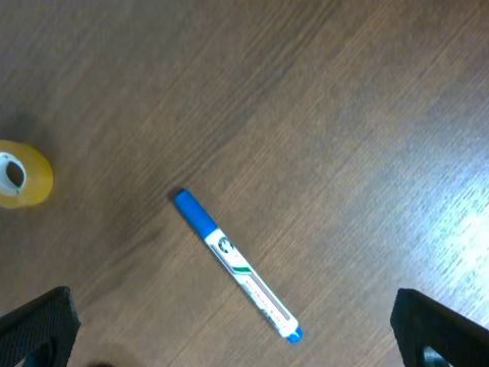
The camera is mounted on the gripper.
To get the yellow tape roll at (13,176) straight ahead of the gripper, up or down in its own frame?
down
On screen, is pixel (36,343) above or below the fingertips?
below
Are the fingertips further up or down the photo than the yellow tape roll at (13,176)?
down
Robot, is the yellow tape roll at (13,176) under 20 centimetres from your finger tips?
no
